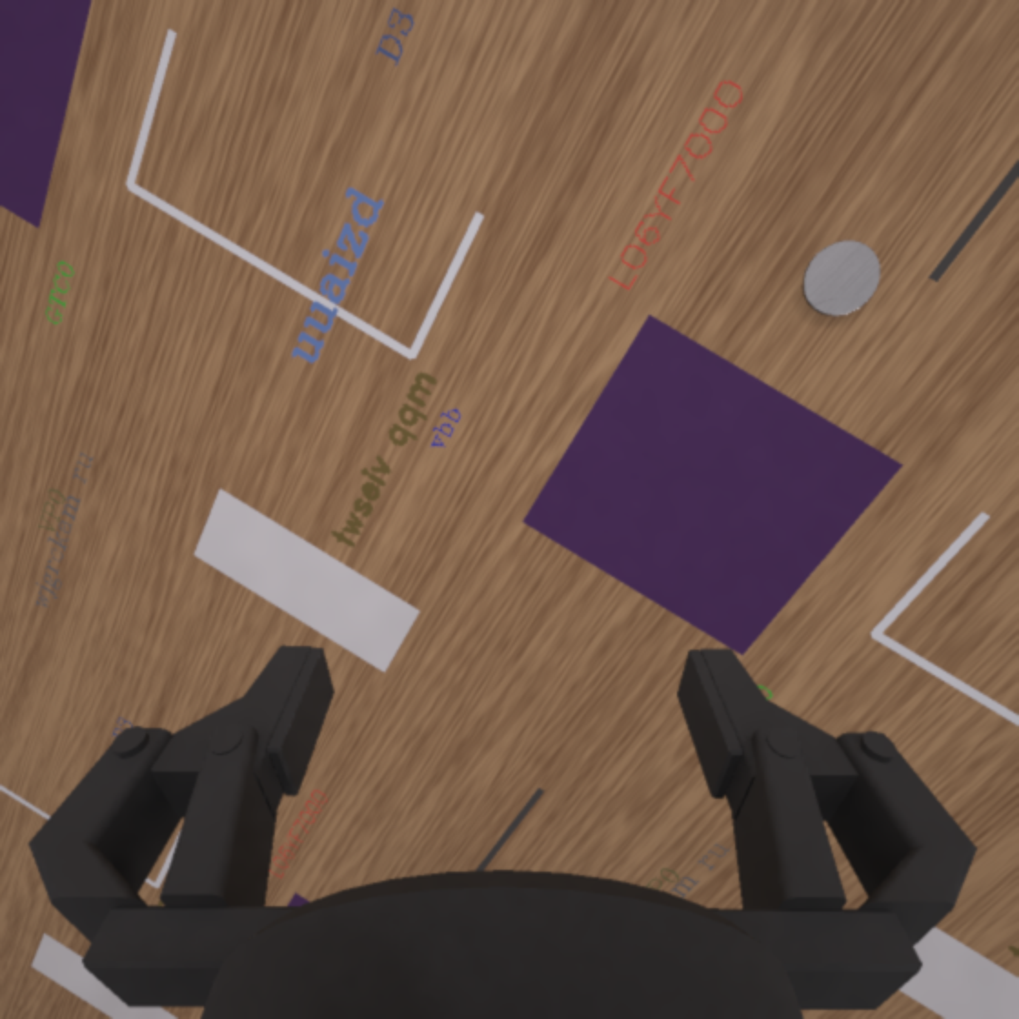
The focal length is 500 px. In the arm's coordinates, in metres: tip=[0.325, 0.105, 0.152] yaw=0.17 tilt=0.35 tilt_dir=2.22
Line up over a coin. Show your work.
Coin: pixel (841, 277)
Spot straight below the gripper: (545, 543)
Gap right in the picture ≈ 0.086 m
Gap up in the picture ≈ 0.089 m
Picture right, in the arm's axes = (cos(yaw), sin(yaw)) = (cos(0.17), sin(0.17)) = (0.986, 0.169)
Picture up, in the arm's axes = (-sin(yaw), cos(yaw)) = (-0.169, 0.986)
Move = gap right × picture right + gap up × picture up = 0.086 × (0.986, 0.169) + 0.089 × (-0.169, 0.986) = (0.070, 0.102) m
Target = tip + move = (0.325, 0.105) + (0.070, 0.102) = (0.395, 0.207) m
Distance to move = √(0.070² + 0.102²) = 0.124 m
Already lined up (within 0.02 m)? 0.124 ≥ 0.02, so no
